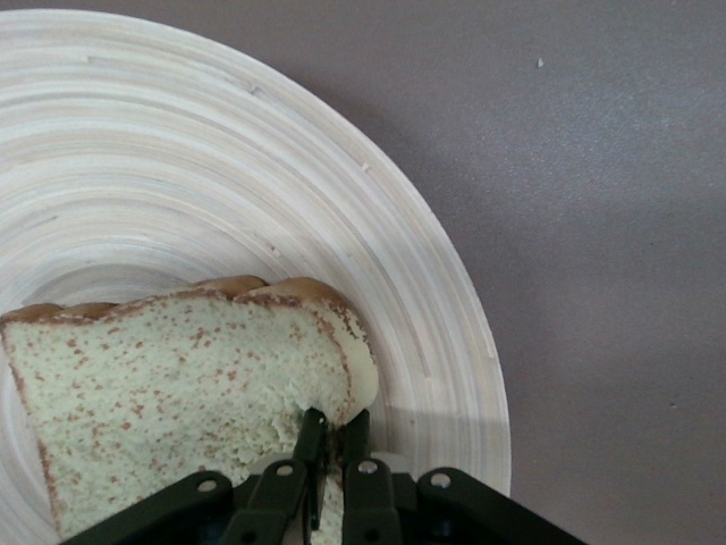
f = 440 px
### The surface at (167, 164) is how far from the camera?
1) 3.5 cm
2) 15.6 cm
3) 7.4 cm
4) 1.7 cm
2) 15.6 cm

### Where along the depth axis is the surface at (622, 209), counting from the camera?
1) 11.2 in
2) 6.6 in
2) 6.6 in

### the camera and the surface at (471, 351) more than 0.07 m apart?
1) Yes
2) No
1) Yes

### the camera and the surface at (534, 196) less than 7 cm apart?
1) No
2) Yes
1) No

